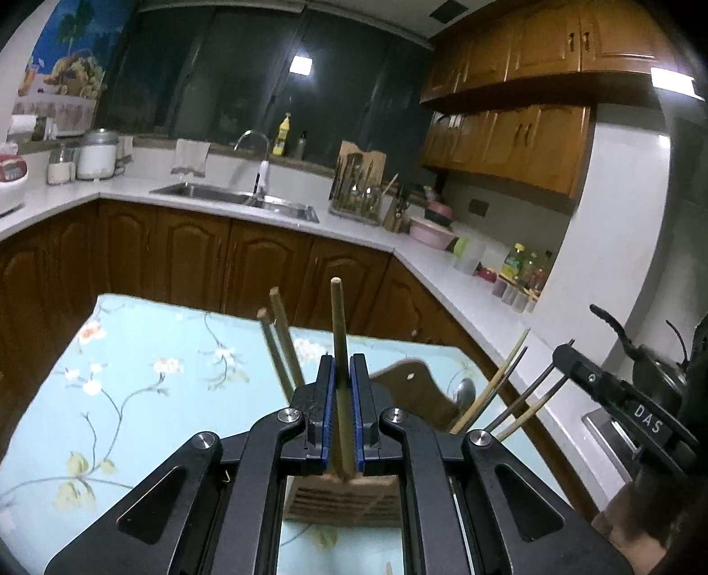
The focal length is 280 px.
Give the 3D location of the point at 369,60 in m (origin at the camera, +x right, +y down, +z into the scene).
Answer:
(0.128, -1.547, 1.413)

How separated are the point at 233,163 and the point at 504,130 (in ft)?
4.711

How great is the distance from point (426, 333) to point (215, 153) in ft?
4.836

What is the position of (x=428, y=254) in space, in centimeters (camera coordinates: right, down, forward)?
(37.4, -16.7, 134.6)

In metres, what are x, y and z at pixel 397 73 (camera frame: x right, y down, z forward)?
(0.327, -1.490, 1.487)

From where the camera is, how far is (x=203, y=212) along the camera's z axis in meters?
0.983

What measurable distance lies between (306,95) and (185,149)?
2.697 feet

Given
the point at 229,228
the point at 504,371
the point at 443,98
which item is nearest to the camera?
the point at 504,371

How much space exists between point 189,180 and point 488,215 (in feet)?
5.766

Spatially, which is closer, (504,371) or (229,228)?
(504,371)

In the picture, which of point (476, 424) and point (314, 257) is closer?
point (476, 424)

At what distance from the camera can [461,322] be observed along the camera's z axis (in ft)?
2.353

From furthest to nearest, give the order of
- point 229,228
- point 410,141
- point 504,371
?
point 410,141
point 229,228
point 504,371

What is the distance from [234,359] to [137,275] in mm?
1064

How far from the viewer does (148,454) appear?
19.1cm

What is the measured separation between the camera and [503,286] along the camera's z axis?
0.993 metres

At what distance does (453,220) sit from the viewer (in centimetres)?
172.1

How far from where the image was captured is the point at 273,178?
1.474m

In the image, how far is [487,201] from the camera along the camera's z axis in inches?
56.28

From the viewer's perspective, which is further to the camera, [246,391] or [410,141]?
[410,141]

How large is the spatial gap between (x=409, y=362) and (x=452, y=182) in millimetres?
1898

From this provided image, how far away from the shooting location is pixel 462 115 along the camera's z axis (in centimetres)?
126.2

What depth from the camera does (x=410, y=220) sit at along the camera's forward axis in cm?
164.0
